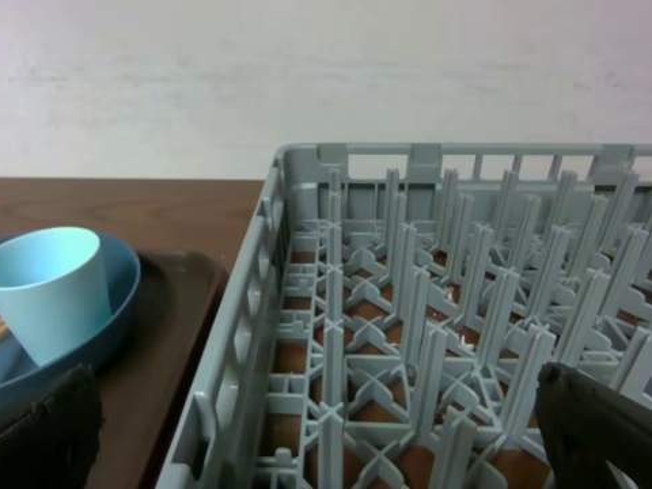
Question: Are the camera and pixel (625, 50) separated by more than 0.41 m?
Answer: yes

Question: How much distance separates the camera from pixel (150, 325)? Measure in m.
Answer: It's about 0.364 m away.

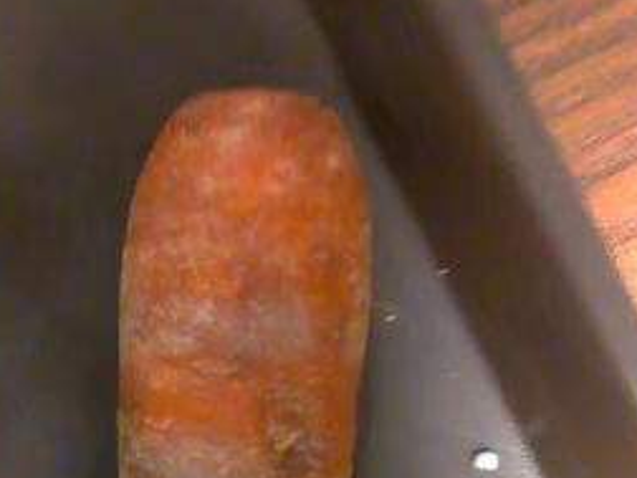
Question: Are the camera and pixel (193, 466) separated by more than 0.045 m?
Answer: yes

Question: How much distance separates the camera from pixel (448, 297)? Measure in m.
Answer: It's about 0.110 m away.

